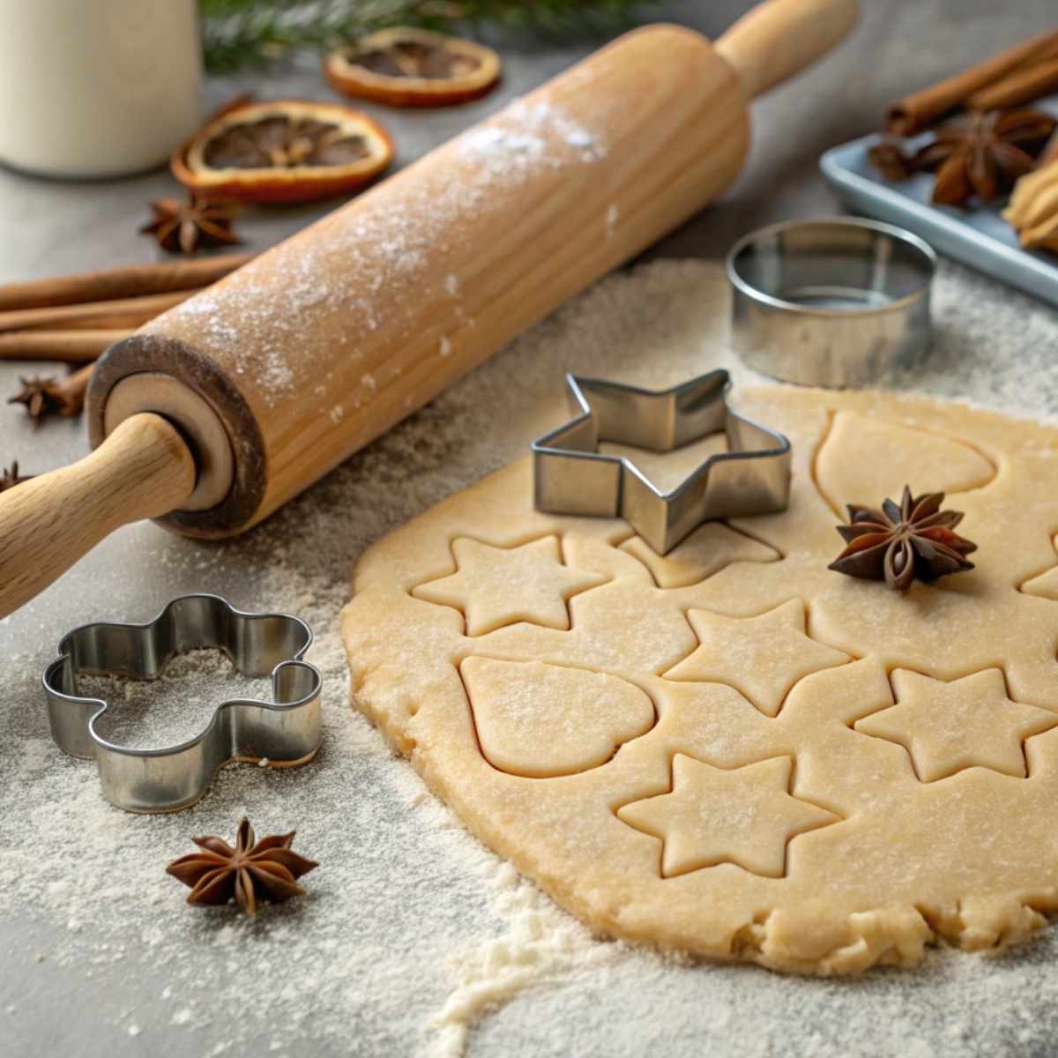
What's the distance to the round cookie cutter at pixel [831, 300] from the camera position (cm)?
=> I'd say 68.2 centimeters.
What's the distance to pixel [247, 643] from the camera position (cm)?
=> I'd say 53.7 centimeters.
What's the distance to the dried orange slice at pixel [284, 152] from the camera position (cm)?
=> I'd say 74.0 centimeters.
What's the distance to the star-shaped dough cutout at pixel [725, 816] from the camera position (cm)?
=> I'd say 48.9 centimeters.
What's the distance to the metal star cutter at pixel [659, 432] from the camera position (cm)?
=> I'd say 60.3 centimeters.
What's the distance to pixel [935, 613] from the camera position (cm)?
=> I'd say 54.2 centimeters.
